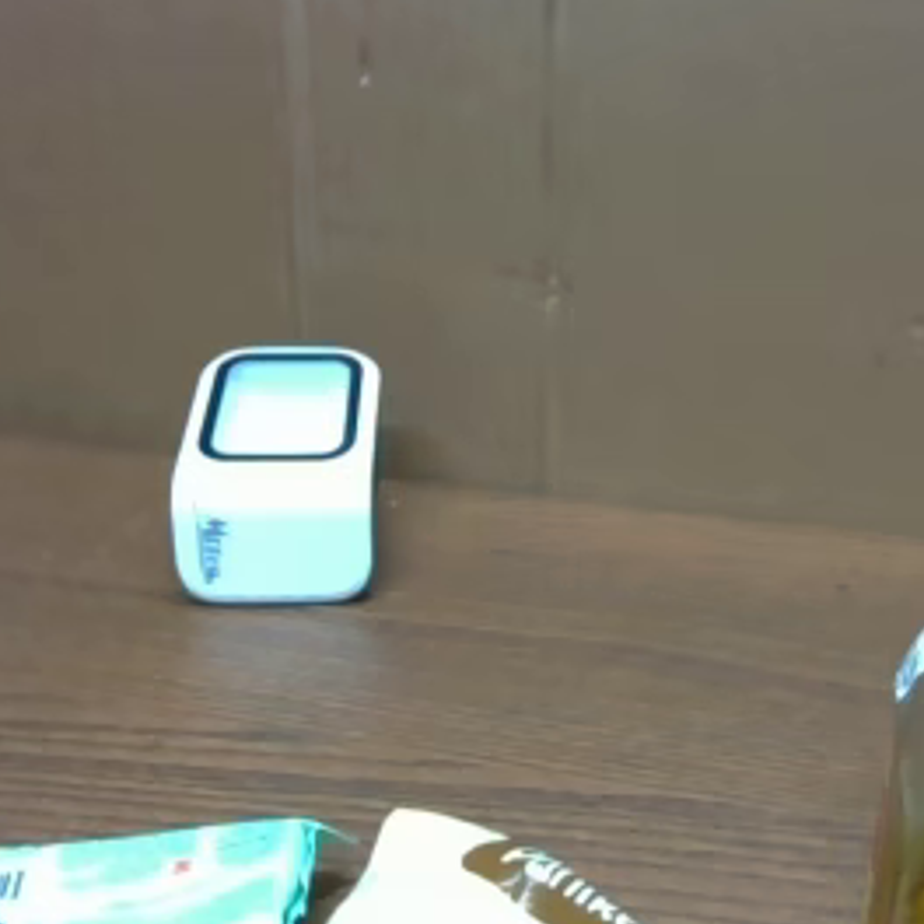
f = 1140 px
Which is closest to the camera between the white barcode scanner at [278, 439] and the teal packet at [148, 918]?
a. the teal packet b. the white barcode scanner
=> a. the teal packet
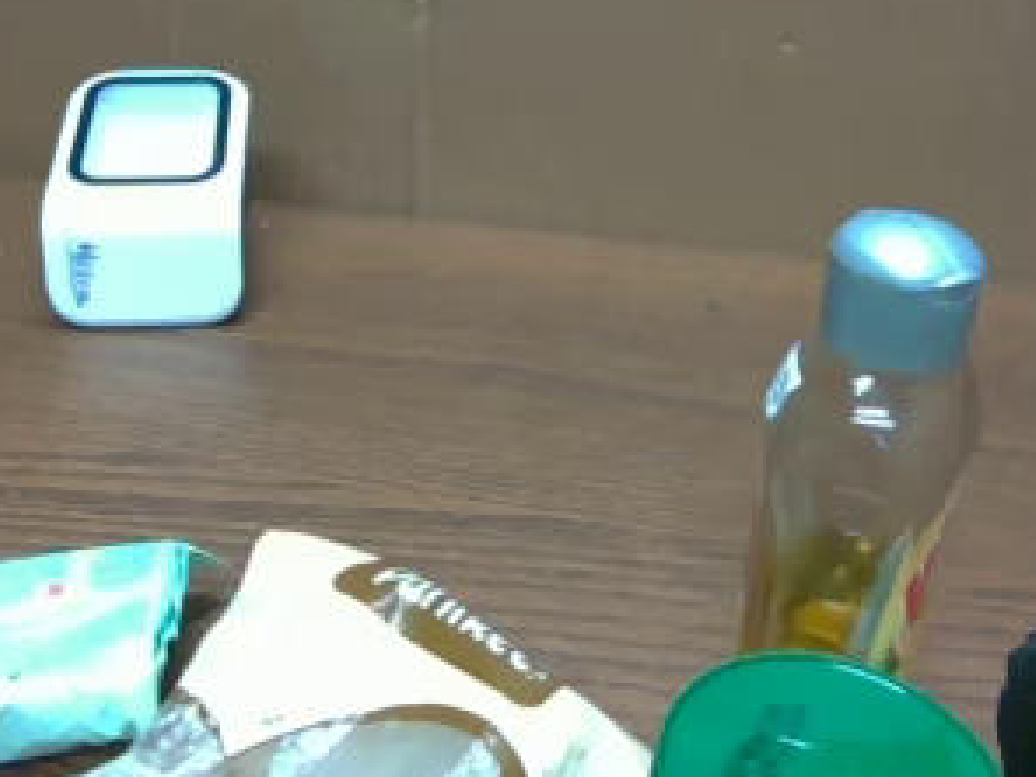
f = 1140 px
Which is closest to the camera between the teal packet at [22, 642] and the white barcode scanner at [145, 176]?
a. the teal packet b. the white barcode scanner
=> a. the teal packet
